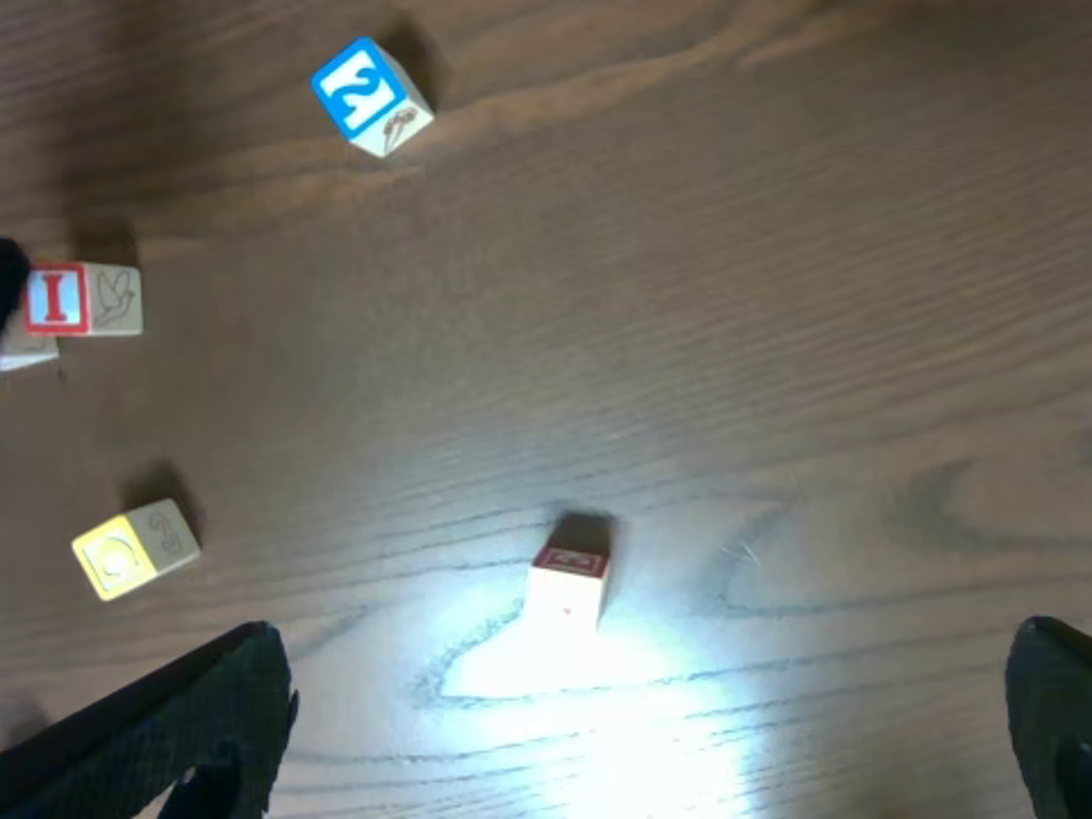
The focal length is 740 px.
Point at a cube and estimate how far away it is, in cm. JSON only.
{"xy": [569, 572], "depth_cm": 29.9}
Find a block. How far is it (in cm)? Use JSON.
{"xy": [362, 87], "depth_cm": 28.1}
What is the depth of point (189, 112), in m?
0.319
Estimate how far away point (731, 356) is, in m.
0.311
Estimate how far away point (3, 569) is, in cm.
35.3
